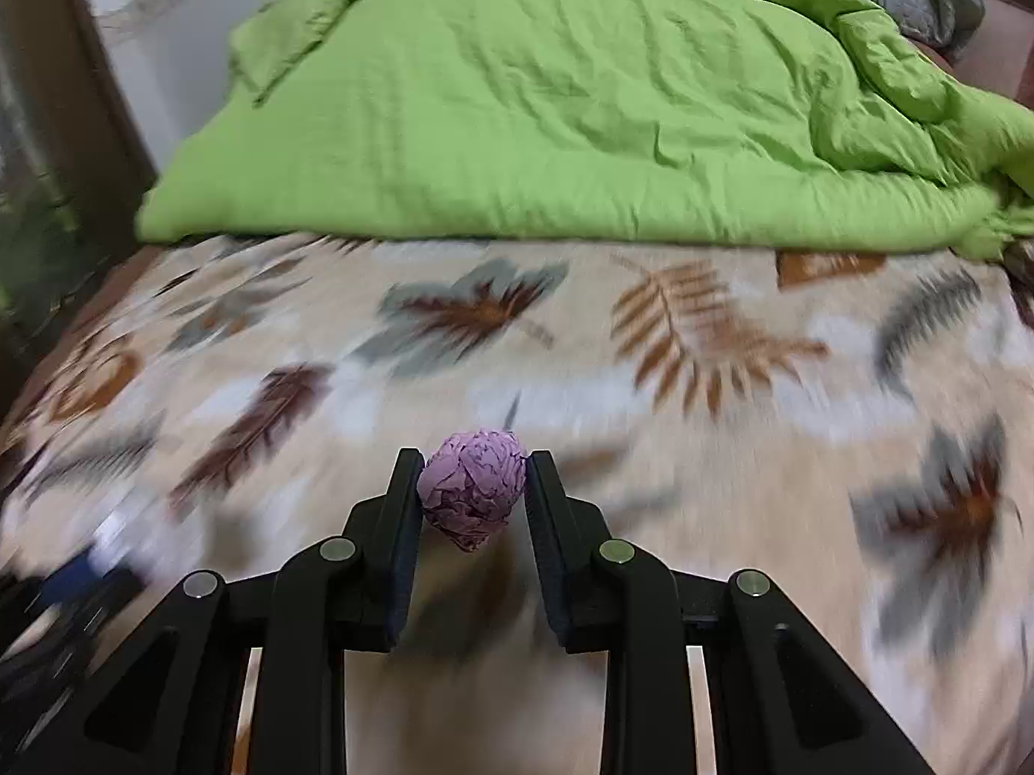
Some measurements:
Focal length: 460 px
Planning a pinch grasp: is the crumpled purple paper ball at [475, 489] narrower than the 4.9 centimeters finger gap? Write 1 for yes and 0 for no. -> 1
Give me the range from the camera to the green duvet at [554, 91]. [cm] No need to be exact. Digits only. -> 39
